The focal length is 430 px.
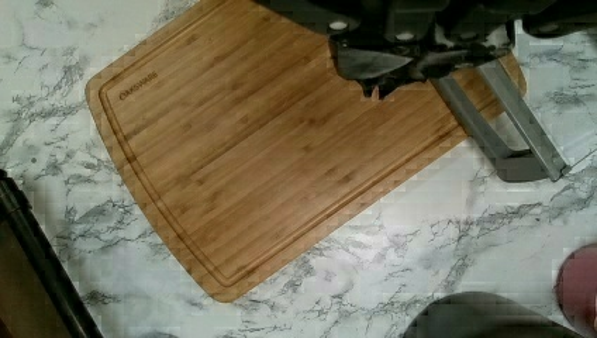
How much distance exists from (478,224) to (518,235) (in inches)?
1.67

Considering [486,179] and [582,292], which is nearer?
[582,292]

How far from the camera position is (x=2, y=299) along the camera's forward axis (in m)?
0.43

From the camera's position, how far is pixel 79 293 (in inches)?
18.90

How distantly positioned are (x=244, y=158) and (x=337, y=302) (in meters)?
0.18

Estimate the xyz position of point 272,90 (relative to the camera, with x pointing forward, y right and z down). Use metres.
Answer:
(0.473, -0.035, -0.081)

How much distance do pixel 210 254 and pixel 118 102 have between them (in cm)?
19.9

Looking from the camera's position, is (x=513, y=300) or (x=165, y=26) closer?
(x=513, y=300)

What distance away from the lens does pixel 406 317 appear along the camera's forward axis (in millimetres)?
455

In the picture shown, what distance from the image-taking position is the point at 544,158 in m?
0.38

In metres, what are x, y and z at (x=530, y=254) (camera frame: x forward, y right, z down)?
(0.452, 0.233, 0.093)

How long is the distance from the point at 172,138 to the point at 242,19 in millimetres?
155

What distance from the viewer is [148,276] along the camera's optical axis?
0.48 metres

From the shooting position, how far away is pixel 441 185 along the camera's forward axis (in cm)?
46.8

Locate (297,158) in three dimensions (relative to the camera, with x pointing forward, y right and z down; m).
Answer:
(0.463, -0.008, -0.007)

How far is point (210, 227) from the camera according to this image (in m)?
0.46

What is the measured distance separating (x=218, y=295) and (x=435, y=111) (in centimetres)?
29.9

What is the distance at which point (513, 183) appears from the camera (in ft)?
1.52

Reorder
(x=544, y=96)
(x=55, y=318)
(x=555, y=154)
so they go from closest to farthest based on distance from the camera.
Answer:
1. (x=555, y=154)
2. (x=55, y=318)
3. (x=544, y=96)

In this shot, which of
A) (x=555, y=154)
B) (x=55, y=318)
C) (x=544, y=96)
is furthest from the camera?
(x=544, y=96)

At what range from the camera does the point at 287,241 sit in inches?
17.91

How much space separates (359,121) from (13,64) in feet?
1.35

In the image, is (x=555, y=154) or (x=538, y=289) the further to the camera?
(x=538, y=289)
